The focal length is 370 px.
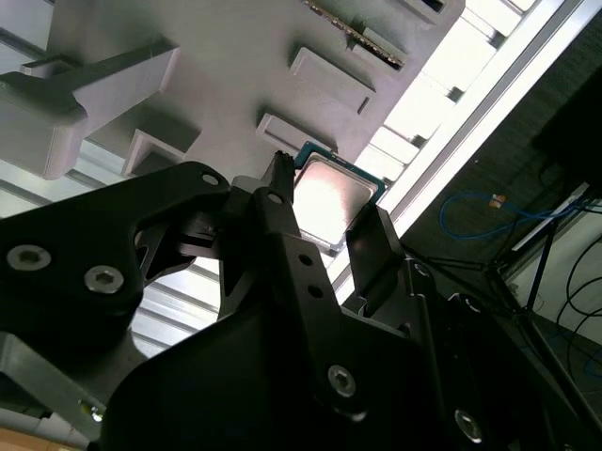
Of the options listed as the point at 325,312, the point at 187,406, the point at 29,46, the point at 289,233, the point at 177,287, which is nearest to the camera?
the point at 187,406

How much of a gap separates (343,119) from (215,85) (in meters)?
0.091

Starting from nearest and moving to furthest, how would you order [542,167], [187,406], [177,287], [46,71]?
1. [187,406]
2. [46,71]
3. [177,287]
4. [542,167]

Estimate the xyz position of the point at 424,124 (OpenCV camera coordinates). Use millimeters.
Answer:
(91, -71, 270)

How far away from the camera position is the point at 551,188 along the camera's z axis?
4.008ft

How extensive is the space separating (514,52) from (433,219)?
111.6 centimetres

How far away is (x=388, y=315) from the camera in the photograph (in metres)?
0.111

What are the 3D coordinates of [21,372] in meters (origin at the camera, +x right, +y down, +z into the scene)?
(-0.048, 0.026, 0.064)

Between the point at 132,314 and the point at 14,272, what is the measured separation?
0.78 inches

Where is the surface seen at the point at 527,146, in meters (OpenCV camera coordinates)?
(0.709, -0.239, 1.151)

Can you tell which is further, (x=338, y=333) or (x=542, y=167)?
(x=542, y=167)

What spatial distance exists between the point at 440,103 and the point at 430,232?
1140mm

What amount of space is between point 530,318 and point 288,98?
42.44 inches

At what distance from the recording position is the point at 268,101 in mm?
257

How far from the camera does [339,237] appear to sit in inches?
6.50

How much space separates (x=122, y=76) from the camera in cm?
17.7

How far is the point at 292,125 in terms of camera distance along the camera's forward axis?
25.7 centimetres

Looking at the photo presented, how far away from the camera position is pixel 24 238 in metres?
0.067

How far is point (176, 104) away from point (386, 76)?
145 millimetres

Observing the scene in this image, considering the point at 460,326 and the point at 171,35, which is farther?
the point at 171,35

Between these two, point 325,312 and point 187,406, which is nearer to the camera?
point 187,406

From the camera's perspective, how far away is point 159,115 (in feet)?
0.863

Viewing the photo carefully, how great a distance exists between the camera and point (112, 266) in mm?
70
